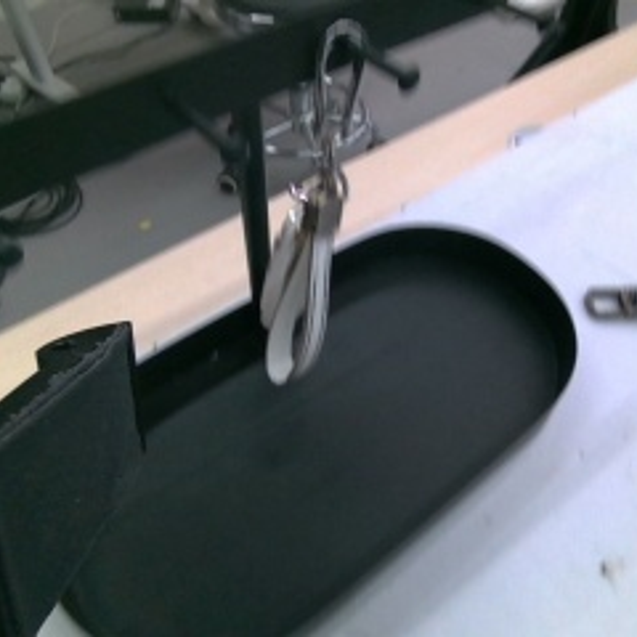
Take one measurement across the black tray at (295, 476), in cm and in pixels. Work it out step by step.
Real size ≈ 15.2 cm
Edges: (204, 326), (393, 545)
Apparent size = √((393 − 204)² + (545 − 326)²) = 289 px
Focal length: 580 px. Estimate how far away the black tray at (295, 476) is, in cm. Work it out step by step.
Distance = focal length × real size / apparent size = 580 × 15.2 / 289 = 30.5 cm
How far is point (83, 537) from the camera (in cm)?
7.4
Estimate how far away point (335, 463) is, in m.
0.299
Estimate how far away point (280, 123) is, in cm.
142.1
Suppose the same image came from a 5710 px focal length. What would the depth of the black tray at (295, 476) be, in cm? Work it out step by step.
Distance = focal length × real size / apparent size = 5710 × 15.2 / 289 = 300.3 cm
